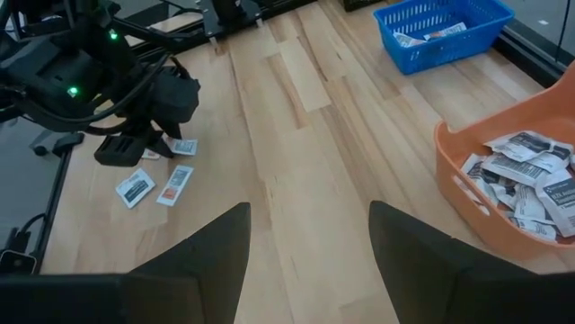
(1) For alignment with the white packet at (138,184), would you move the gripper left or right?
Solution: From the hand's current position, the white packet at (138,184) is to the left.
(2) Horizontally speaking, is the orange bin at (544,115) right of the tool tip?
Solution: yes
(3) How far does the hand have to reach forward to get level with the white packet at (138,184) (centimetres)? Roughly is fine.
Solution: For the fingertips to be even with the white packet at (138,184), the arm must advance 31 centimetres.
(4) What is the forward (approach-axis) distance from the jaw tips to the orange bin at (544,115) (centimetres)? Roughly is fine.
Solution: For the fingertips to be even with the orange bin at (544,115), the arm must advance 23 centimetres.
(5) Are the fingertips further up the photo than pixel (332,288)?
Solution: Yes.
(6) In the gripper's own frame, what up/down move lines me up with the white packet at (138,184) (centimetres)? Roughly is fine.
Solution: In the gripper's own frame, the vertical correction needed to align with the white packet at (138,184) is 13 centimetres down.
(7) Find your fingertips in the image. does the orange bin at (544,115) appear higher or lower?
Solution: The orange bin at (544,115) is higher in the image.
